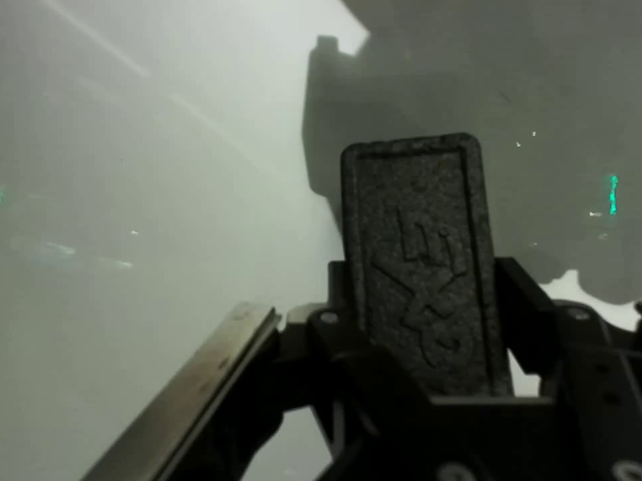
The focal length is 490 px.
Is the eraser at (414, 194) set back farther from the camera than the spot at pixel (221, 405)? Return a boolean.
true
